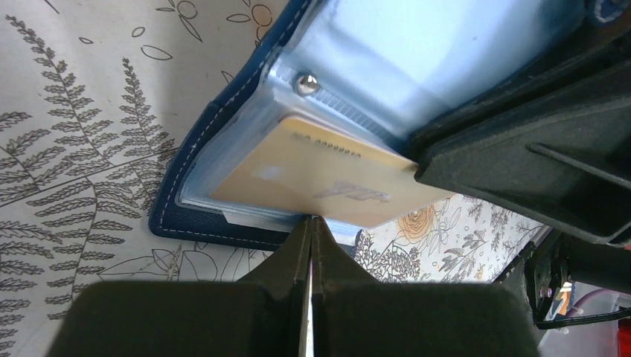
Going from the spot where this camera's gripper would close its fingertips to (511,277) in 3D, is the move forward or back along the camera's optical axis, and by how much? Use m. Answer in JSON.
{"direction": "forward", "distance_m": 0.157}

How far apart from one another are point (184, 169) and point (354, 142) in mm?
59

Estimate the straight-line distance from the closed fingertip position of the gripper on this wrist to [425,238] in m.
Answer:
0.104

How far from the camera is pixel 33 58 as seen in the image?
93 mm

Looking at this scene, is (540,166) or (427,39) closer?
(427,39)

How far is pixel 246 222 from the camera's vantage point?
129mm

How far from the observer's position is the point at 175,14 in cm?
11.5

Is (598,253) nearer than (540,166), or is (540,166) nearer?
(540,166)

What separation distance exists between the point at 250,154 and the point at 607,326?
0.769 metres

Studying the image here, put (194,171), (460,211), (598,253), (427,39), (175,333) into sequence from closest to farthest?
(175,333) → (427,39) → (194,171) → (460,211) → (598,253)

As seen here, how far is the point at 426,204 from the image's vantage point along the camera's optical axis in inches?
5.51

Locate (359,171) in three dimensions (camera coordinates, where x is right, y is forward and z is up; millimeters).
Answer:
(14, 108, 4)

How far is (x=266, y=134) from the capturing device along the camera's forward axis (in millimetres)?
85

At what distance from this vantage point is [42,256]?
0.316ft

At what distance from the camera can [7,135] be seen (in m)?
0.090

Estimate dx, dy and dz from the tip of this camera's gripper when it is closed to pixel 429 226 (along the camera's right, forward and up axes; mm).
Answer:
(80, 71, -12)

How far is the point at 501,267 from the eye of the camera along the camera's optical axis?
0.295 meters

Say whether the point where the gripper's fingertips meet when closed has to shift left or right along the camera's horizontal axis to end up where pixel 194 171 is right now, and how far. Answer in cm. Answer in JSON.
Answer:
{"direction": "left", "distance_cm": 3.9}

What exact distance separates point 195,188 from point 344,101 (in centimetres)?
5.8

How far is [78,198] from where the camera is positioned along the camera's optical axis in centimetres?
10.1

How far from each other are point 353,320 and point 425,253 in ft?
0.671

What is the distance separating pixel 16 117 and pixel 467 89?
136mm

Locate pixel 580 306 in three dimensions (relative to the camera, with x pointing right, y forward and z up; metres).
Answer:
(0.357, 0.429, -0.168)

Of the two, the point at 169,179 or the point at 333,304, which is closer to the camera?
the point at 333,304

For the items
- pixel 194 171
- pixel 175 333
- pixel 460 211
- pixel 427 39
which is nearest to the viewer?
pixel 175 333

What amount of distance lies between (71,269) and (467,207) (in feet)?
0.813

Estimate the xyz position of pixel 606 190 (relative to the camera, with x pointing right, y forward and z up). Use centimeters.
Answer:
(10.7, 11.7, -0.3)
